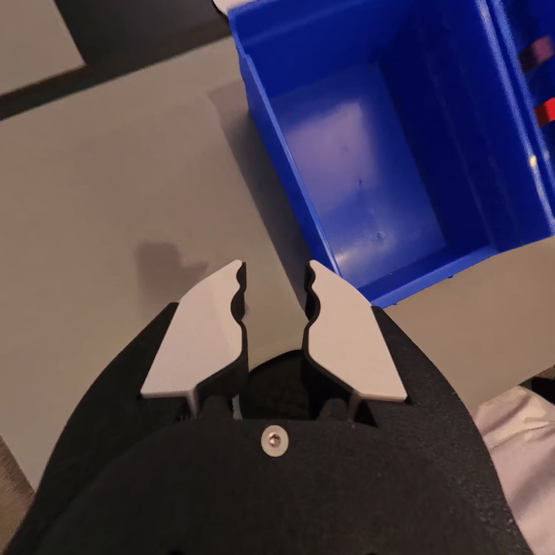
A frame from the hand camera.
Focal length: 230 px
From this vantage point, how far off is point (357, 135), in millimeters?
300 mm.
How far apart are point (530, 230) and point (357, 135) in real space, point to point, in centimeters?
21.4 cm.
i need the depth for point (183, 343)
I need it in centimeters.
7.6 cm.
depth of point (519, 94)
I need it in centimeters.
21.6 cm.
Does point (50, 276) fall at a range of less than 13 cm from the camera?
No.
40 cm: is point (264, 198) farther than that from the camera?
No.
